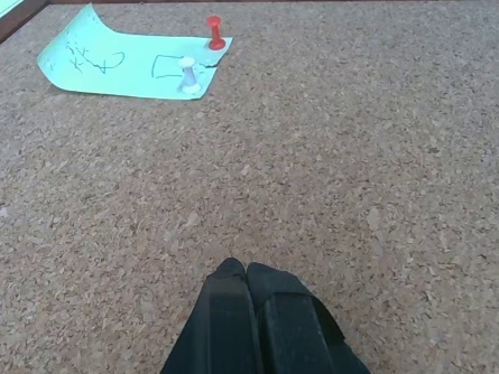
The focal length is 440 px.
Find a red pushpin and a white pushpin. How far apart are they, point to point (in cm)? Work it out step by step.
Red pushpin: at (216, 43), depth ≈ 19.0 cm
White pushpin: at (190, 86), depth ≈ 17.2 cm
Offset across the image ≈ 2.8 cm
Depth offset = 19.0 − 17.2 = 1.8 cm
Total distance = √(offset across the image² + depth offset²) = √(2.8² + 1.8²) = 3.3 cm
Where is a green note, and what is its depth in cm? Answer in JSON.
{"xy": [92, 58], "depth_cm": 19.6}
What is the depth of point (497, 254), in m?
0.105
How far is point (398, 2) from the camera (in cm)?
20.0
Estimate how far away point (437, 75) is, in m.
0.157
